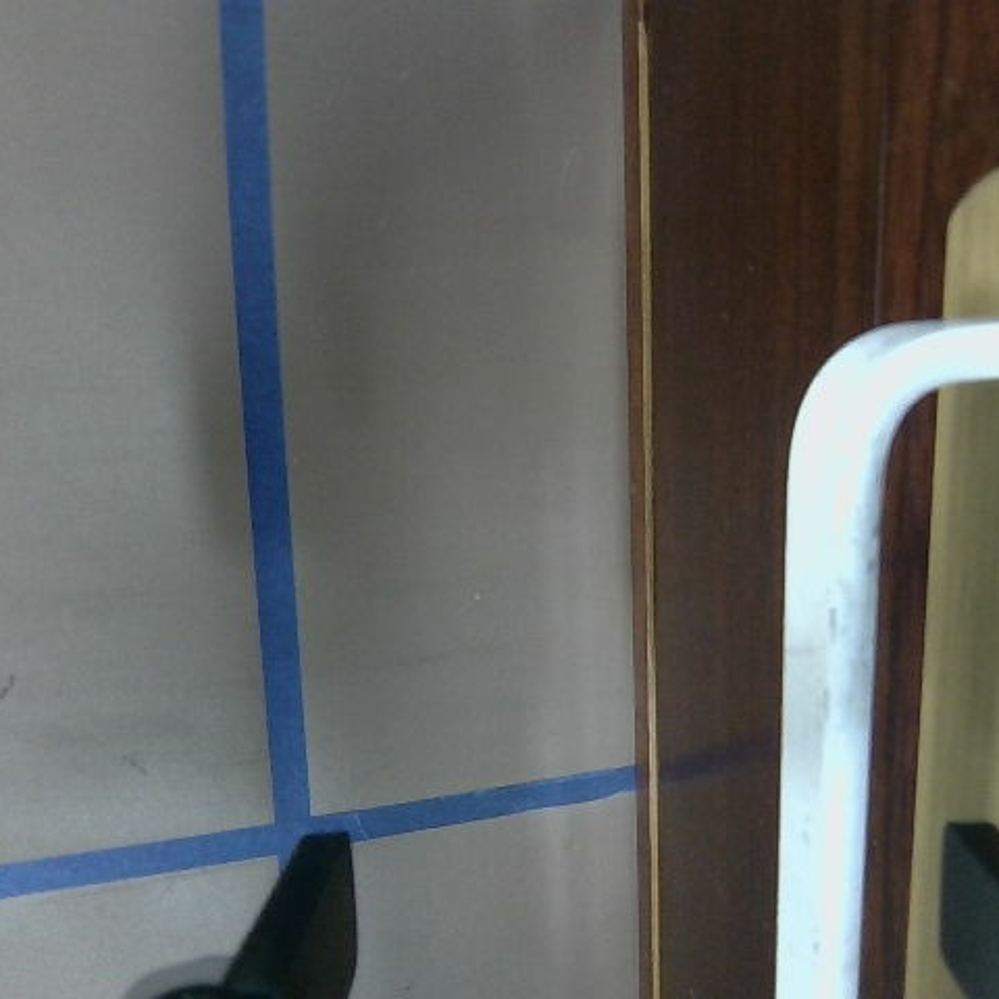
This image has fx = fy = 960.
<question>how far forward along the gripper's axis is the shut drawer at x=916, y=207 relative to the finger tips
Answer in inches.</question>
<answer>0.3 inches</answer>
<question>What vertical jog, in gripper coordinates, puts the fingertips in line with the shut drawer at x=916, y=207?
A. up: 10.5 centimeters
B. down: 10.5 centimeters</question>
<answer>A</answer>
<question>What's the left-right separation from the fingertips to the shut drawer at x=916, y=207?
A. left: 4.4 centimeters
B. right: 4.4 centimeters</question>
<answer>B</answer>
